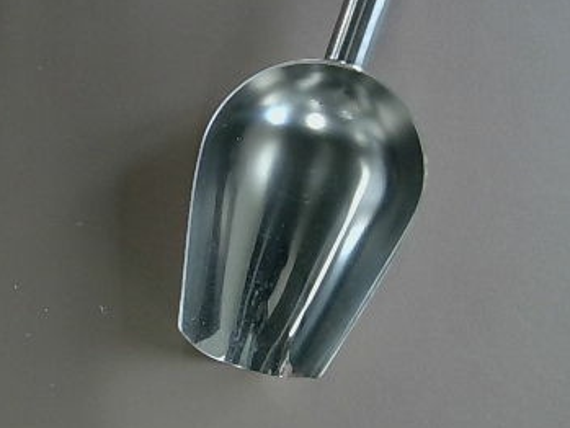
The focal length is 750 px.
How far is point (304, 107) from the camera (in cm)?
32.7
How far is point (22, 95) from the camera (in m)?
0.364
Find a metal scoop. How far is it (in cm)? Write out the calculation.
Location: (299, 219)
Edge pixels: (262, 70), (422, 149)
Size in pixels = √((422 - 262)² + (149 - 70)²) = 178 px
Actual size ≈ 7.5 cm
Distance from the camera = focal length · actual size / size in pixels = 750 · 7.5 / 178 = 31.6 cm
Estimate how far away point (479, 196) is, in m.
0.358
